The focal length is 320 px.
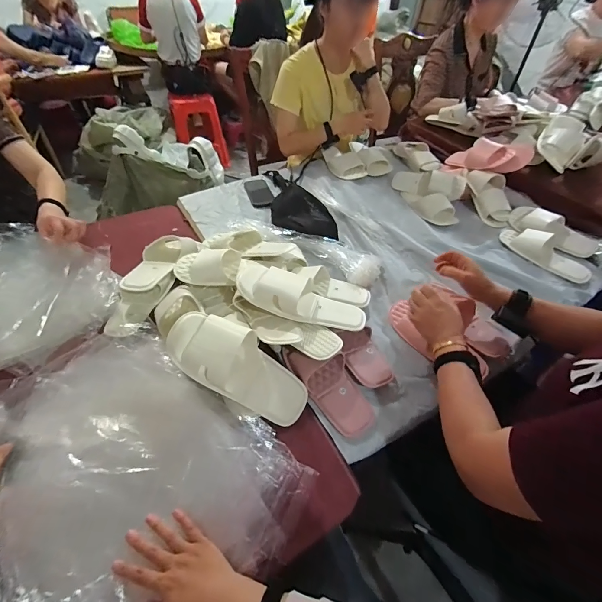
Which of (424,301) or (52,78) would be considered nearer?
(424,301)

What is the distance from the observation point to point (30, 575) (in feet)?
1.307

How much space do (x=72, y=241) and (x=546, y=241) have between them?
45.93 inches

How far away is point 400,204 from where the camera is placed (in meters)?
1.048

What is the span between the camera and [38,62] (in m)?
1.870

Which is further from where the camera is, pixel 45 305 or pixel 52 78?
pixel 52 78

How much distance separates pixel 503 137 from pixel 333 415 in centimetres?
110.6

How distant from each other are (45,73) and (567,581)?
3062 mm

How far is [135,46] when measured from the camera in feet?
6.905

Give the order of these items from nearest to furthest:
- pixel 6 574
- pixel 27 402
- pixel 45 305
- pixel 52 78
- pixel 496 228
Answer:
pixel 6 574 → pixel 27 402 → pixel 45 305 → pixel 496 228 → pixel 52 78

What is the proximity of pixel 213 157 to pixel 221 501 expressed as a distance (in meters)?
1.169

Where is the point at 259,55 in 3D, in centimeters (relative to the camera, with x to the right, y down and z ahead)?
(-16.7, -99.1, 129.2)

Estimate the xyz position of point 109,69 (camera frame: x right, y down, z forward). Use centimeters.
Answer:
(-122.9, -148.2, 205.3)

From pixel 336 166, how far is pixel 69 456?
106.6 cm

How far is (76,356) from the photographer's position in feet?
1.982

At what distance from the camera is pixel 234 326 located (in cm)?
56.9

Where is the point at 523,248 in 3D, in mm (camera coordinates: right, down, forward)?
(576, -135, 829)

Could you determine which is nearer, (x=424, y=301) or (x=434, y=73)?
(x=424, y=301)

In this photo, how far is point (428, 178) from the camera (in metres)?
1.002

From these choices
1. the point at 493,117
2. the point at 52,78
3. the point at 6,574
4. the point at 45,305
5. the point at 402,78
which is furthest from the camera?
the point at 52,78

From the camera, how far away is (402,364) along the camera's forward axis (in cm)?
64.7

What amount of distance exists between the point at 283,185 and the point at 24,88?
2.057 meters

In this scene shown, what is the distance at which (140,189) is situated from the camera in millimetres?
1316
